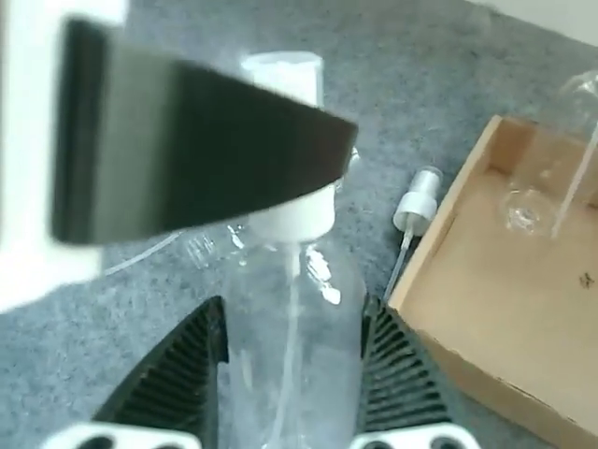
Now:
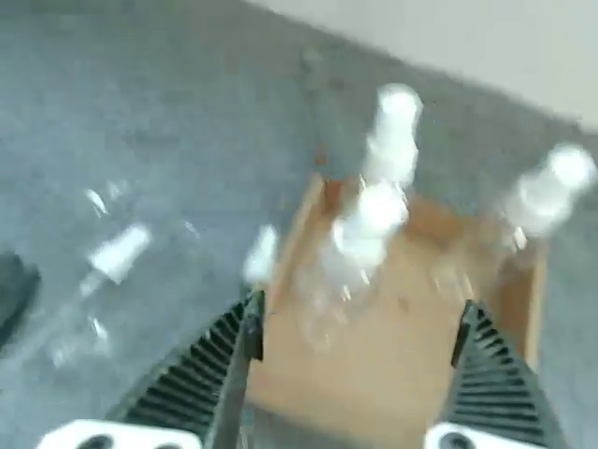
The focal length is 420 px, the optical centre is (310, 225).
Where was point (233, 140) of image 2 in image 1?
[385, 94]
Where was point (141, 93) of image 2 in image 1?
[297, 47]
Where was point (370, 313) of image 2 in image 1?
[544, 278]
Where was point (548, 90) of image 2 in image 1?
out of view
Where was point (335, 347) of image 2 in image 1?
[499, 306]
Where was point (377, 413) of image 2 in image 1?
[555, 391]
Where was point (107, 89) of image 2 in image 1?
[265, 41]
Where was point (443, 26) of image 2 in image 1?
out of view
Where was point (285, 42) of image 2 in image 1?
[444, 21]
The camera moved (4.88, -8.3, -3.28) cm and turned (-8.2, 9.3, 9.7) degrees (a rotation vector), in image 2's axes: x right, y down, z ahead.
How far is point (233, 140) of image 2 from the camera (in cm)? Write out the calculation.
Match in image 1: (385, 94)
Lens distortion: small
Corrected for the turn = (385, 94) rotated by (8.2, -9.3, -9.7) degrees = (289, 21)
Disparity in y = 21 - 140 = -119 px
Pixels from centre = 21 - 225 = -204 px
Depth = (focal length * move down - pixels from centre * move ahead) / disparity = (420 * (-8.3) - (-204) * (-3.28)) / (-119) = (-3486 - 669.12) / (-119) = -4155.12 / (-119) = 34.9 cm
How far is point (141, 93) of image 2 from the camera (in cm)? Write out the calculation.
Match in image 1: (297, 47)
Lens distortion: small
Corrected for the turn = (297, 47) rotated by (8.2, -9.3, -9.7) degrees = (186, -23)
Disparity in y = -23 - 93 = -116 px
Pixels from centre = -23 - 225 = -248 px
Depth = (focal length * move down - pixels from centre * move ahead) / disparity = (420 * (-8.3) - (-248) * (-3.28)) / (-116) = (-3486 - 813.44) / (-116) = -4299.44 / (-116) = 37.1 cm
